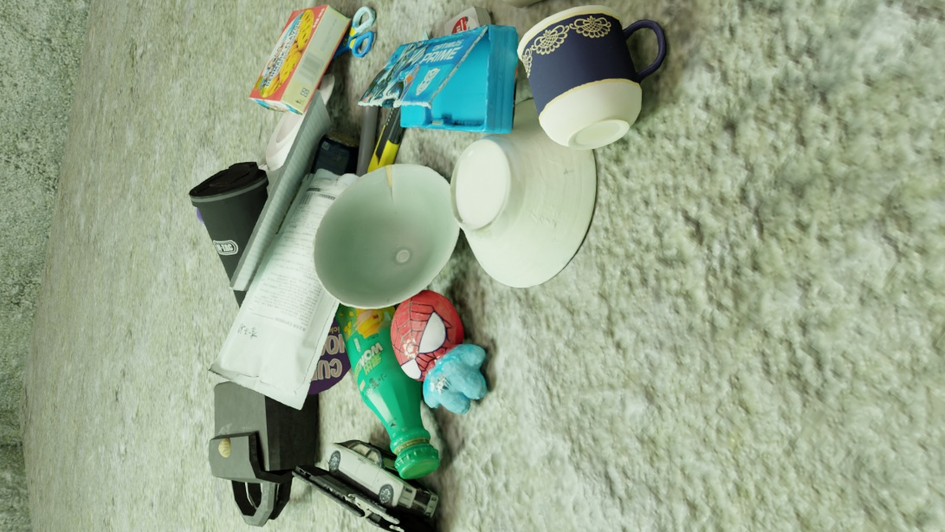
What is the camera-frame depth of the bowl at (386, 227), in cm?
85.3
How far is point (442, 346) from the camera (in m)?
0.765
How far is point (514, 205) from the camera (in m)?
0.698
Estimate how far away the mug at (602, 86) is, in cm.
62.8
